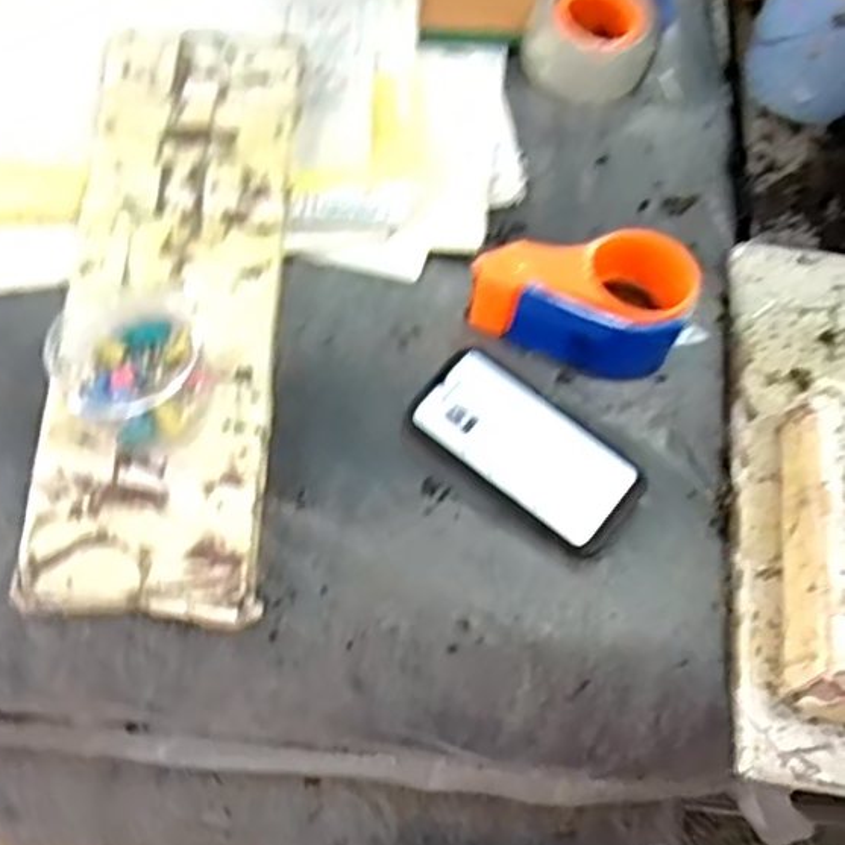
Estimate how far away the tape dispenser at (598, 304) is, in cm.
65.6
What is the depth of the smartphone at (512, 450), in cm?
64.2
